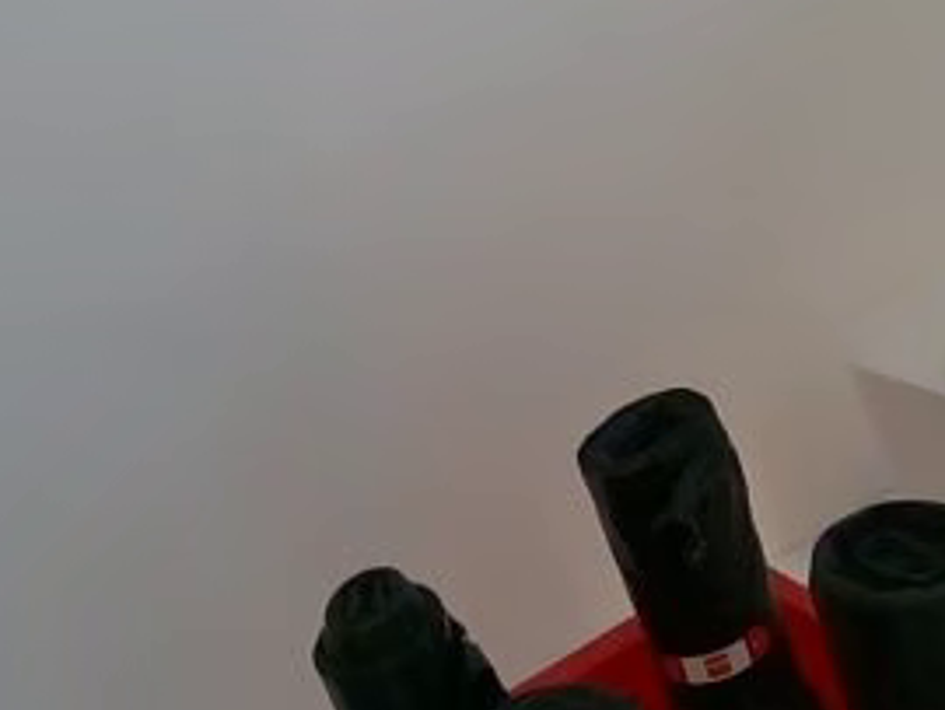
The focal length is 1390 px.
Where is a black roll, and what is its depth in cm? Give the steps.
Location: (659, 466)
Endpoints: (657, 651), (774, 606)
Apparent span = sqrt((774 - 657)^2 + (651 - 606)^2) = 125 px
Physical span ≈ 3.8 cm
Depth = focal length * physical span / apparent span = 1390 * 3.8 / 125 = 42.3 cm
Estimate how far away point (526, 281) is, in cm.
54.8
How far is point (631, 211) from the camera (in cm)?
56.6
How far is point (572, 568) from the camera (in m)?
0.582
